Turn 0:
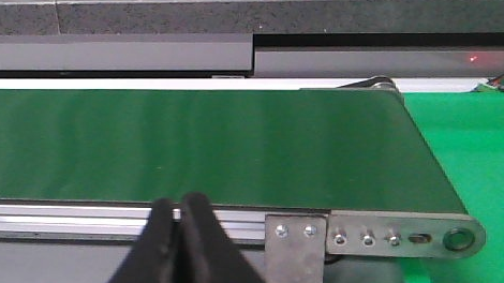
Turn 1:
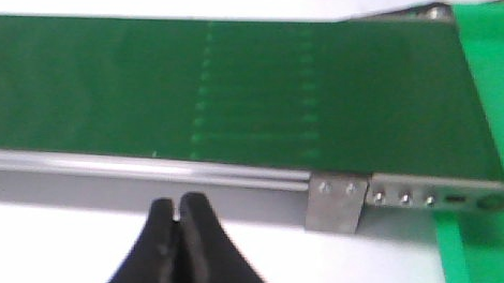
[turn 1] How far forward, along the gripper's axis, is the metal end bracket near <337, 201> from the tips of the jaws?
The metal end bracket near <337, 201> is 7.1 inches ahead.
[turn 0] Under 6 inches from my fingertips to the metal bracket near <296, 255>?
No
